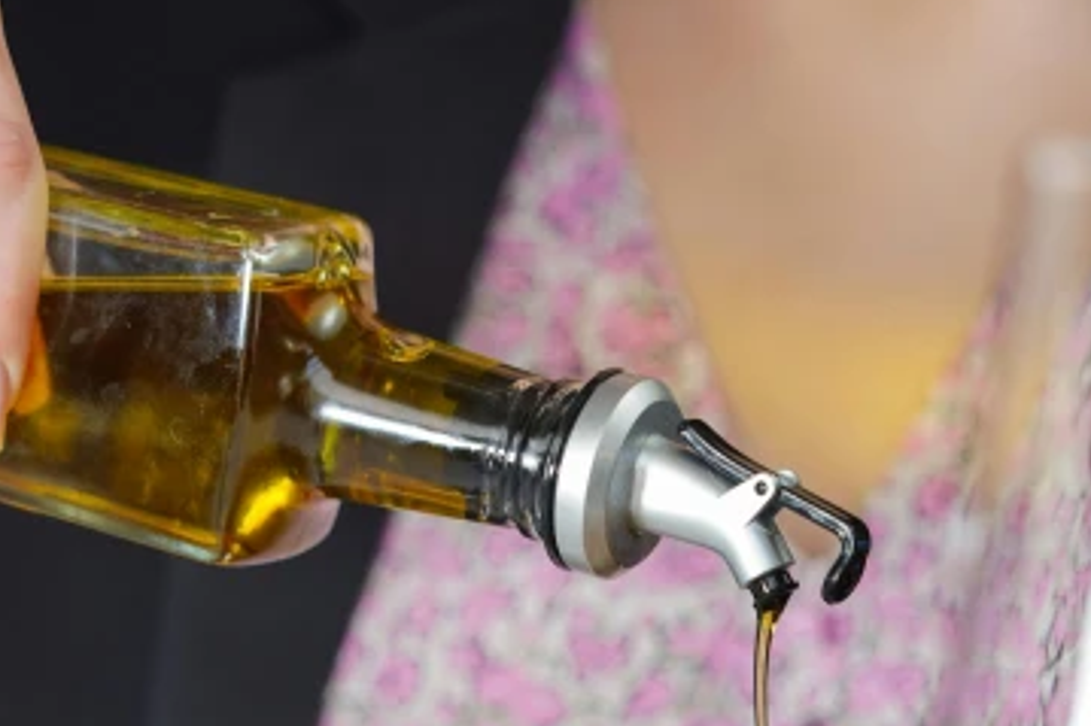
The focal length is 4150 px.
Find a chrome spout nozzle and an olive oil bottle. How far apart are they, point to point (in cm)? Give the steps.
Chrome spout nozzle: at (685, 496), depth ~ 76.4 cm
Olive oil bottle: at (311, 399), depth ~ 86.6 cm
Difference across the image ~ 8.1 cm
Depth difference = 86.6 - 76.4 = 10.2 cm
Total distance = sqrt(difference across the image**2 + depth difference**2) = sqrt(8.1**2 + 10.2**2) = 13.0 cm
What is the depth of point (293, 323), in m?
0.86
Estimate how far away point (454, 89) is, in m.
1.33
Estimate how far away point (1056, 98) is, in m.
1.38
